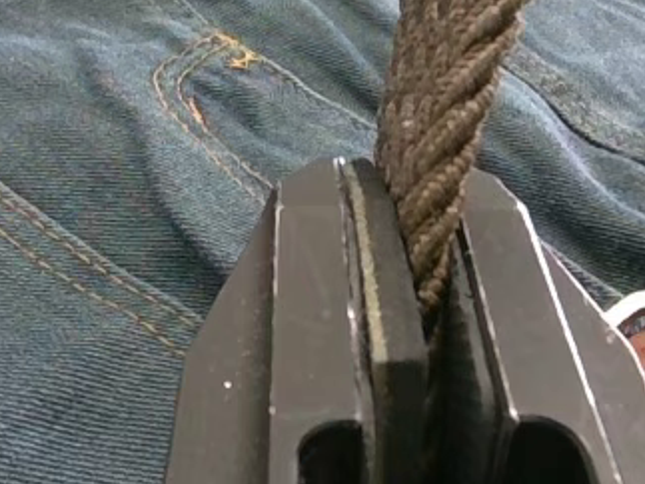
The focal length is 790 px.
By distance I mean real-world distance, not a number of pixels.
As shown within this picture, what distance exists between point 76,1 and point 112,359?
0.422 feet

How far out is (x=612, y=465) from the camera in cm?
5.7

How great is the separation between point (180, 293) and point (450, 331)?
0.341 feet

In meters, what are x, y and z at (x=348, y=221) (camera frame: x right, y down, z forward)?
(0.002, -0.002, 0.074)

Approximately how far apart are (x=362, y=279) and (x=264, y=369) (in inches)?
0.47

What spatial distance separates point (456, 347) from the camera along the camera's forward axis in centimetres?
6.6

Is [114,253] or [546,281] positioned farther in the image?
[114,253]

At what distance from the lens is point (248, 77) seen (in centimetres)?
21.6

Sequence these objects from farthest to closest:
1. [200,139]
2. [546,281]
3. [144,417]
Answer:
[200,139]
[144,417]
[546,281]

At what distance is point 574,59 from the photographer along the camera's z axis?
0.836ft

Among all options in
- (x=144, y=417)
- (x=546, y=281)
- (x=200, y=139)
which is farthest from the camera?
(x=200, y=139)

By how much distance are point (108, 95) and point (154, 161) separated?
28 mm

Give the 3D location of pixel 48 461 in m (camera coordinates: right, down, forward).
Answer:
(-0.047, 0.037, 0.138)

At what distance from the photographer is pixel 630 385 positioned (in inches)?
2.43

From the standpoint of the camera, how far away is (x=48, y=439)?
5.54 inches

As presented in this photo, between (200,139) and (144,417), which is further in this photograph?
(200,139)

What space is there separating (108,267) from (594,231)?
11.2 centimetres

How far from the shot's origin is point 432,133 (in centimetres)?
7.0

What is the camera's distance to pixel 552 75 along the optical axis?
24.4 centimetres

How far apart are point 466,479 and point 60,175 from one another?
0.463ft

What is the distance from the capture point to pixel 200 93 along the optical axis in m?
0.207

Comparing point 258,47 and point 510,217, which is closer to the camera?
point 510,217

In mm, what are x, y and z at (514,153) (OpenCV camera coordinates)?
(50, -23, 203)
